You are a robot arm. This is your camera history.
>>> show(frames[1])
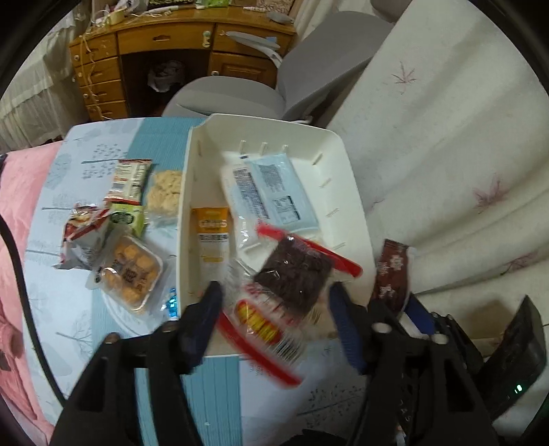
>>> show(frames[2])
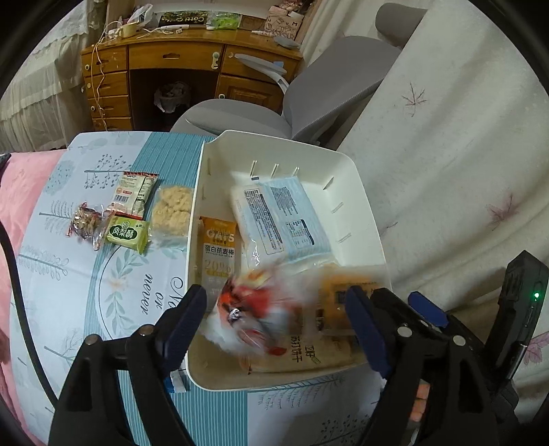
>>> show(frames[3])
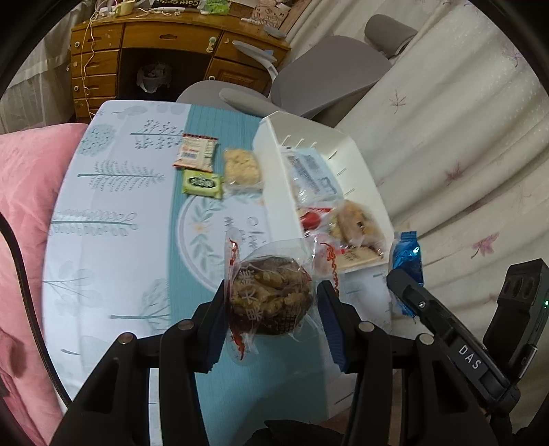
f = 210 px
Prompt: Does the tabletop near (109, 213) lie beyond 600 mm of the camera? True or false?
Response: false

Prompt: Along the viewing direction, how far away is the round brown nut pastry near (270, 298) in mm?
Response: approx. 98 mm

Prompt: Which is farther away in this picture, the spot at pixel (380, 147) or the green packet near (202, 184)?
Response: the spot at pixel (380, 147)

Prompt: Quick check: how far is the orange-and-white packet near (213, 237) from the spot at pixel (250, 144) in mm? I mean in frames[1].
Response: approx. 173 mm

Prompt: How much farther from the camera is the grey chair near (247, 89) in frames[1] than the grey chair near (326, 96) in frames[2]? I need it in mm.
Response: 272 mm

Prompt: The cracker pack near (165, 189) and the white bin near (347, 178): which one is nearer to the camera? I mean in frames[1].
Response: the cracker pack

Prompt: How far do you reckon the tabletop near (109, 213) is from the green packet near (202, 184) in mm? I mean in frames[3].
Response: approx. 152 mm

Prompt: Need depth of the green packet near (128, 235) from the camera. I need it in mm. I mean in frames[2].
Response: approx. 233 mm

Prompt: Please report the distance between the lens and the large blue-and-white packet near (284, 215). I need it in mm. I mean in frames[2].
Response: approx. 306 mm

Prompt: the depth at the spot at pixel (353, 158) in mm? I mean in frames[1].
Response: approx. 424 mm

